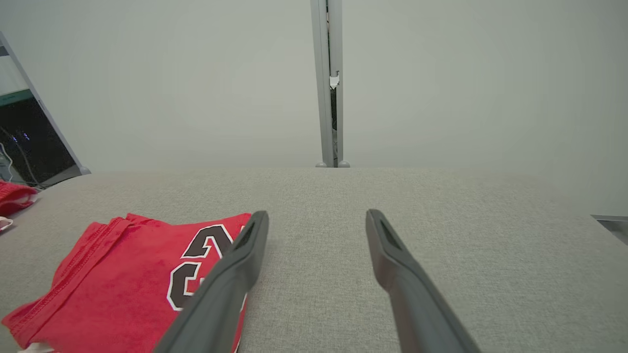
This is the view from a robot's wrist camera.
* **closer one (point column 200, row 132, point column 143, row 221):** Point column 143, row 221
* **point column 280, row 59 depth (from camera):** 63.6 cm
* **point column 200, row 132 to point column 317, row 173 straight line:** 52.5 cm
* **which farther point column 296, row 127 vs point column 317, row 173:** Point column 296, row 127
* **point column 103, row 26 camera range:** 64.3 cm
